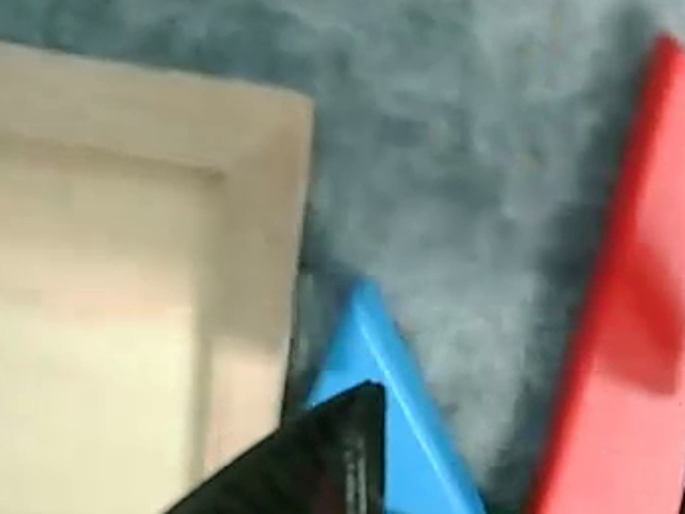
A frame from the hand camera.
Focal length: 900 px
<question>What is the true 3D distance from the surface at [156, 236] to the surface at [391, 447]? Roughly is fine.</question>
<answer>47 millimetres.</answer>
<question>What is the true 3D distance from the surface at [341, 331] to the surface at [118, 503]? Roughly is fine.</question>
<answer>54 millimetres.</answer>
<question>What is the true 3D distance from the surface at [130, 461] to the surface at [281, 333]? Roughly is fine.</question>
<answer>39 millimetres.</answer>
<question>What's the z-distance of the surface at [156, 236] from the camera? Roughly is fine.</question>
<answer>133 millimetres.</answer>
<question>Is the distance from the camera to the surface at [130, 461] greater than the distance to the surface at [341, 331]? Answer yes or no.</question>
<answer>Yes.</answer>
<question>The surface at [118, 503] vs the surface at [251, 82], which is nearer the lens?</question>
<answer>The surface at [251, 82].</answer>
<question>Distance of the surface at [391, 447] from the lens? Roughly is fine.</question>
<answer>137 millimetres.</answer>
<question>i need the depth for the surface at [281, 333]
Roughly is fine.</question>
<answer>132 millimetres.</answer>
